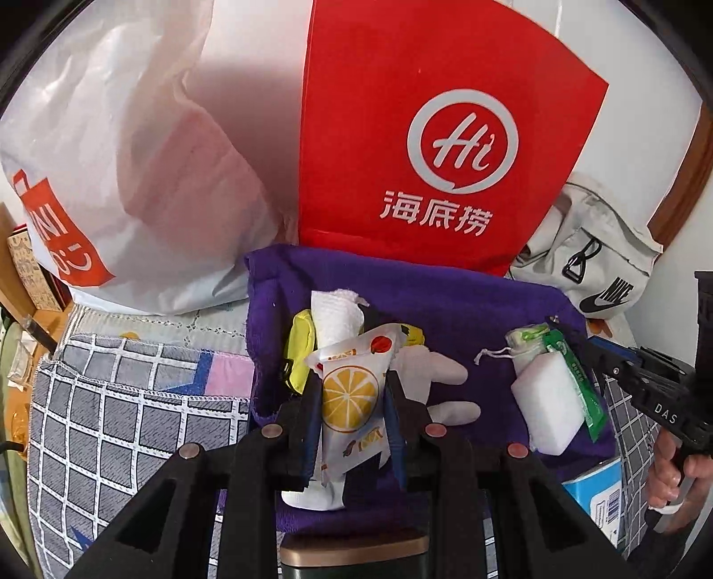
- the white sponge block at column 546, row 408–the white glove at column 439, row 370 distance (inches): 4
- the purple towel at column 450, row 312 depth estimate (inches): 10
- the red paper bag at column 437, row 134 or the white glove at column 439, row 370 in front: red paper bag
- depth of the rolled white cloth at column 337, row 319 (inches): 7
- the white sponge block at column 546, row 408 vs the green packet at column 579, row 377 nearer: white sponge block
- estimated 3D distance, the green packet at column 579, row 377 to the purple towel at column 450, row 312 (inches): 6
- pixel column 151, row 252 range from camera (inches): 5
